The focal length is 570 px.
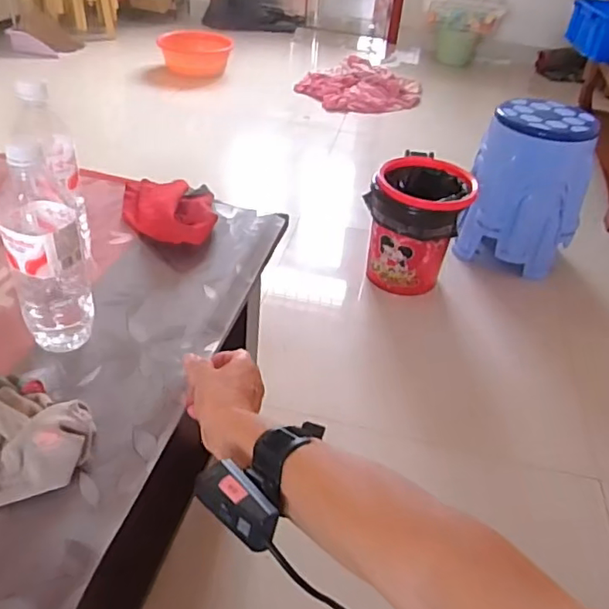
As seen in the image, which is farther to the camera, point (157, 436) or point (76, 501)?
point (157, 436)

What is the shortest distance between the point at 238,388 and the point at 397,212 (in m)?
1.03

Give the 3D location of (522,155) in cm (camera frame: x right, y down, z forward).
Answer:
(61.2, -41.8, 159.1)

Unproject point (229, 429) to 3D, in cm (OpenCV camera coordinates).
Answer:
(-6.5, 10.7, 48.5)

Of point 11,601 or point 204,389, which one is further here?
point 204,389

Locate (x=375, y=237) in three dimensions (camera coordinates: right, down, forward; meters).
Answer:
(0.197, -0.184, 1.560)

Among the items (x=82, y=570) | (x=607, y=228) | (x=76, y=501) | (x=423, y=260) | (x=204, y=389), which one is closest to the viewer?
(x=82, y=570)

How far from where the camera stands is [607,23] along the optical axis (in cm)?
233.4

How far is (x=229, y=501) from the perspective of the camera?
0.41 metres

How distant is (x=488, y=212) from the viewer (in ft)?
5.51

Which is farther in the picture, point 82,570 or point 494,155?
point 494,155

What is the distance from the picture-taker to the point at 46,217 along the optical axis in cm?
55.3

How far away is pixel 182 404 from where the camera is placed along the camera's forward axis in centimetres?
57.4

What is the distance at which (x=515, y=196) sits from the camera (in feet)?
5.35

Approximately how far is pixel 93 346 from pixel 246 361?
0.20 meters

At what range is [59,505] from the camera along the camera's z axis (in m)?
0.48

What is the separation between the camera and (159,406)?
0.57 m

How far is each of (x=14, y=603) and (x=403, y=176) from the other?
55.74 inches

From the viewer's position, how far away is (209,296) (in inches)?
28.51

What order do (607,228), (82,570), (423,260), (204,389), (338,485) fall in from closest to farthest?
1. (338,485)
2. (82,570)
3. (204,389)
4. (423,260)
5. (607,228)

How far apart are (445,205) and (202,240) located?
0.81 meters

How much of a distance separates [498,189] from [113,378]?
4.501 ft

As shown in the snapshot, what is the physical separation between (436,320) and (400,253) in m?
0.20
